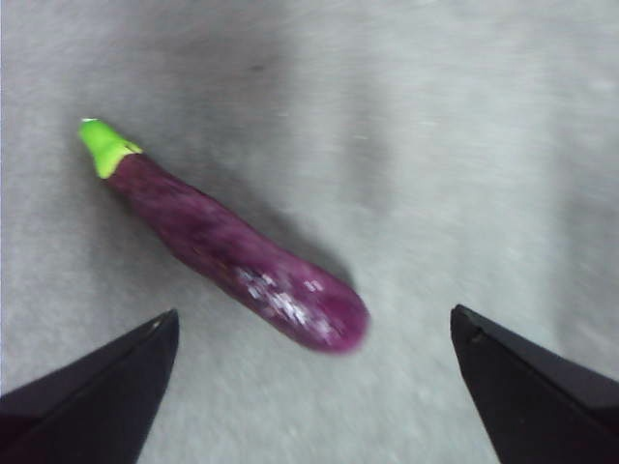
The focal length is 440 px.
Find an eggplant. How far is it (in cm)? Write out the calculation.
Location: (233, 252)
Opposite edges: (94, 161), (361, 340)
Span in the image = sqrt((361 - 94)^2 + (340 - 161)^2) = 321 px
Physical span: about 15.6 cm
Distance from the camera = focal length * physical span / span in the image = 440 * 15.6 / 321 = 21.4 cm
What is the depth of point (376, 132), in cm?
27.5
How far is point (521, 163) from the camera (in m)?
0.304
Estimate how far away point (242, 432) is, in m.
0.232
